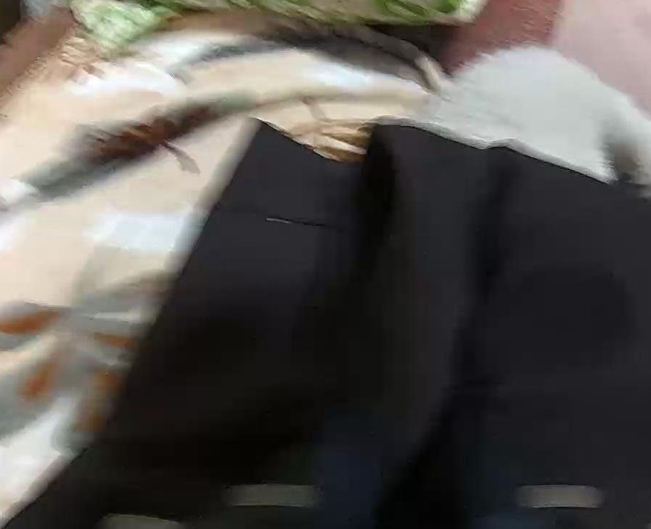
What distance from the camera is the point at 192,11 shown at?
37.6 centimetres

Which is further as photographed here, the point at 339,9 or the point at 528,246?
the point at 339,9

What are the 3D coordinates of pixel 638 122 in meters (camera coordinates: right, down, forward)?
(0.217, -0.108, 0.248)

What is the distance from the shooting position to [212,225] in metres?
0.18

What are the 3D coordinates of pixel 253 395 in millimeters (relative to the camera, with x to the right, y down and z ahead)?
(-22, 39, 129)

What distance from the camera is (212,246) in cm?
17.1

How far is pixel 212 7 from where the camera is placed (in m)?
0.36

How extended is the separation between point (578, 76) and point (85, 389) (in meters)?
0.34

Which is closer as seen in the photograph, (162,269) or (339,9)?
(162,269)

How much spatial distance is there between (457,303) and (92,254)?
0.692 ft

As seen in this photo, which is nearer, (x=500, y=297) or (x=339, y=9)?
(x=500, y=297)

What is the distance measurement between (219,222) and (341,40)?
0.29 m

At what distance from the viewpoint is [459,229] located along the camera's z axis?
0.13m

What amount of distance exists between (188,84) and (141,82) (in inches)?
1.94

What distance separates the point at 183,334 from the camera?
153mm

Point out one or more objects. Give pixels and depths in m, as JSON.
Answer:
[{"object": "large black garment", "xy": [563, 317], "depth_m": 0.107}]

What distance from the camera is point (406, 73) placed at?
1.230 feet

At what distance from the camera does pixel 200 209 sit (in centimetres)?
26.0
